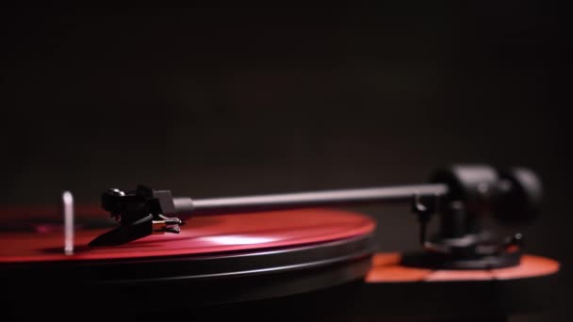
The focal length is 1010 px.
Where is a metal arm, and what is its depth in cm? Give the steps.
Location: (305, 201)
Edges: (175, 208), (447, 189)
Size in pixels = √((447 − 175)² + (208 − 189)²) = 273 px
True size ≈ 15.5 cm
Depth = focal length × true size / size in pixels = 1010 × 15.5 / 273 = 57.3 cm
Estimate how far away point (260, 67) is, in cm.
79.4
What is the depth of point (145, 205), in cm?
49.2
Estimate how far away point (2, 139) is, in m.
0.747
